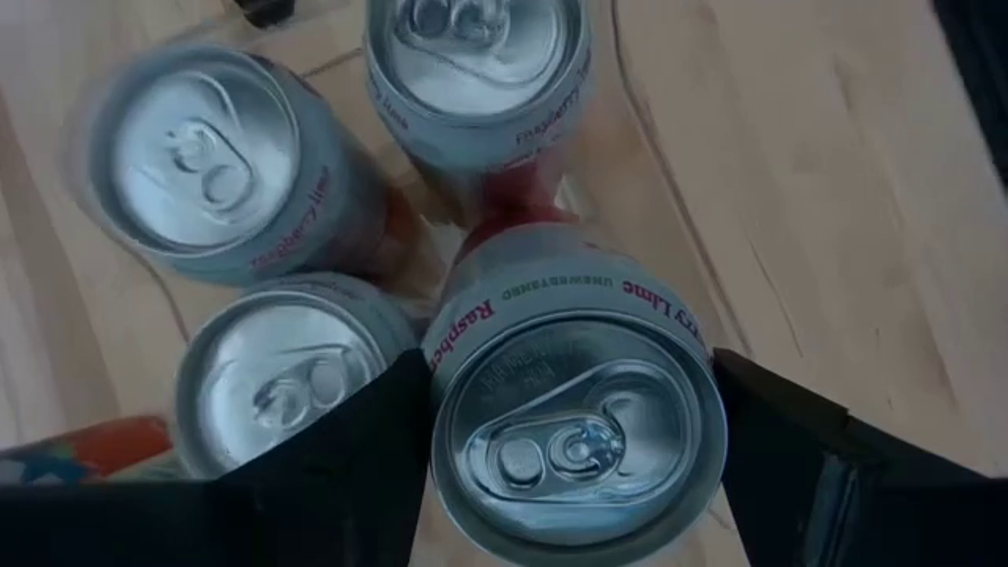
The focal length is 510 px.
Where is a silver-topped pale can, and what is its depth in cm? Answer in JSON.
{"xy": [578, 448], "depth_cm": 8.7}
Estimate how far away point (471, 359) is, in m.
0.085
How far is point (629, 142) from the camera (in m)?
0.247
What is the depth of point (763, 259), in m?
0.242
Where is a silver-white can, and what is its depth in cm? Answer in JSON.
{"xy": [478, 62], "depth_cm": 12.4}
